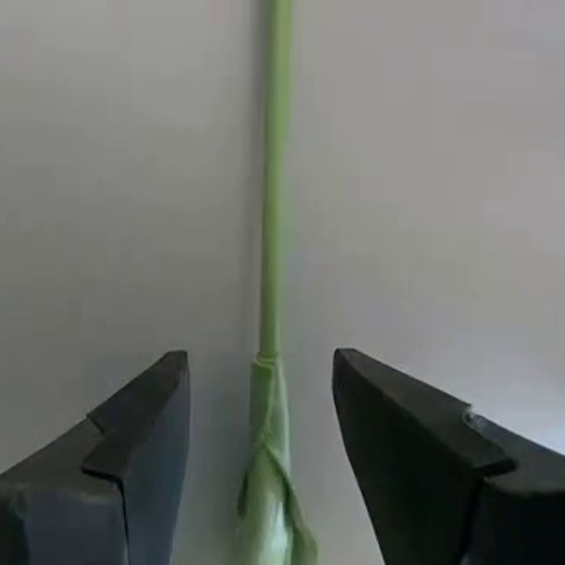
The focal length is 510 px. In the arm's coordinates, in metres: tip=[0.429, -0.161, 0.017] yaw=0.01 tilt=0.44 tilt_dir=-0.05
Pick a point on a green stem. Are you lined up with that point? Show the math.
Green stem: at (275, 236)
Going straight down, the gripper lands at: (223, 343)
Gap right in the picture ≈ 0.013 m
Gap up in the picture ≈ 0.026 m
Picture right, in the arm's axes = (cos(yaw), sin(yaw)) = (cos(0.01), sin(0.01)) = (1.000, 0.010)
Picture up, in the arm's axes = (-sin(yaw), cos(yaw)) = (-0.010, 1.000)
Move = gap right × picture right + gap up × picture up = 0.013 × (1.000, 0.010) + 0.026 × (-0.010, 1.000) = (0.013, 0.026) m
New position = tip + move = (0.429, -0.161) + (0.013, 0.026) = (0.442, -0.135) m
Distance to move = √(0.013² + 0.026²) = 0.029 m
Lined up (within 0.02 m)? 0.029 ≥ 0.02, so no
